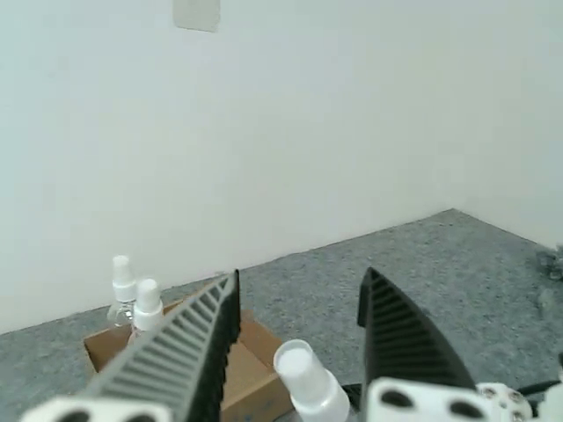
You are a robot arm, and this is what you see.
Relative to the cardboard box @ (251, 370), the spot at (281, 101) is further back by 14cm.
The scene depth at the spot at (307, 40) is 55cm.
The image puts the spot at (203, 226) at a depth of 57cm.
The z-distance from the camera to the spot at (304, 17) is 54cm.
From where the picture was taken, the spot at (510, 225) is about 75cm away.
The distance from the camera to the spot at (421, 257) comes out to 66cm.
